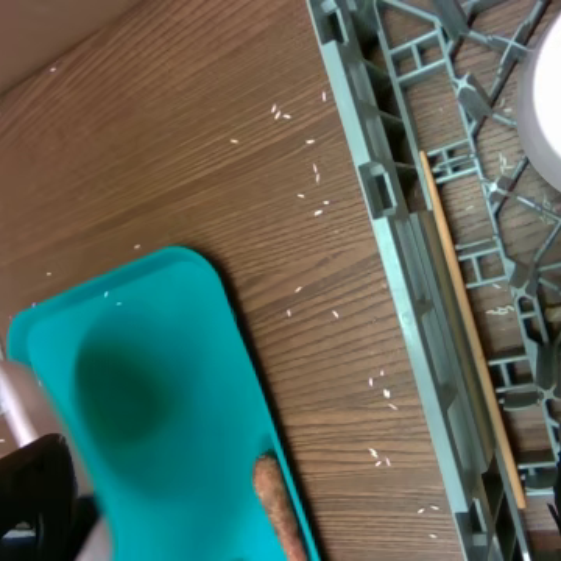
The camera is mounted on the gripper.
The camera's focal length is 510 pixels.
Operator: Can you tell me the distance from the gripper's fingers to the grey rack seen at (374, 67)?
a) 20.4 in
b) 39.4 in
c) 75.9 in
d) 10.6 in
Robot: d
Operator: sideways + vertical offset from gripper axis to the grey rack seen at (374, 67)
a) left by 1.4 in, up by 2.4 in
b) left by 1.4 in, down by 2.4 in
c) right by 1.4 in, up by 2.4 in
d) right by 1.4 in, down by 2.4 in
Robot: c
